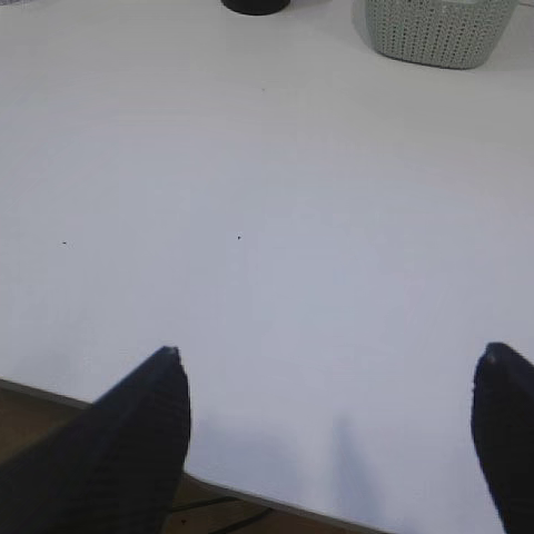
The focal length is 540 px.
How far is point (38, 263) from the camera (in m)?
0.384
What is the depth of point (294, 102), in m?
0.508
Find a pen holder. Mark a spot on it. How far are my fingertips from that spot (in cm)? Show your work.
Where the fingertips would meet: pixel (329, 360), depth: about 12.1 cm
Pen holder: pixel (450, 33), depth: about 51.9 cm
Forward = object depth - fingertip depth = 51.9 - 12.1 = 39.8 cm
Right of the fingertips: about 11.0 cm
Down from the fingertips: about -22.6 cm
Distance = sqrt(forward^2 + right^2 + down^2) = sqrt(39.8^2 + 11.0^2 + (-22.6)^2) = 47.1 cm
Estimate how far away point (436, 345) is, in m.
0.362
